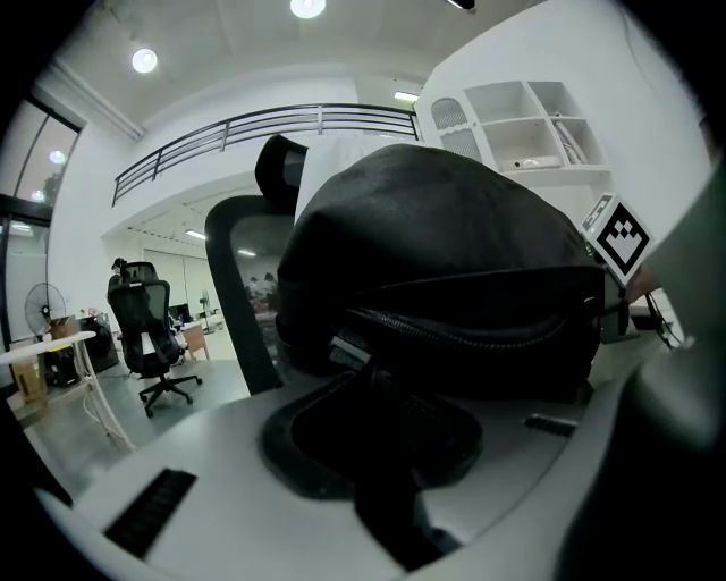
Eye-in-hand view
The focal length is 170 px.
* **camera-nearest of point (x=262, y=227) and point (x=330, y=168):** point (x=330, y=168)
* **Distance (point (x=226, y=195), point (x=340, y=144)):** 342.6 centimetres
* **dist point (x=262, y=227) to point (x=226, y=187):** 296.2 centimetres
* **estimated 3D distance, point (x=216, y=330) to point (x=330, y=168):** 618.5 centimetres
* **measured depth of point (x=216, y=330):** 421.3 centimetres
* **more distant: point (x=226, y=187) or point (x=340, y=144):** point (x=226, y=187)
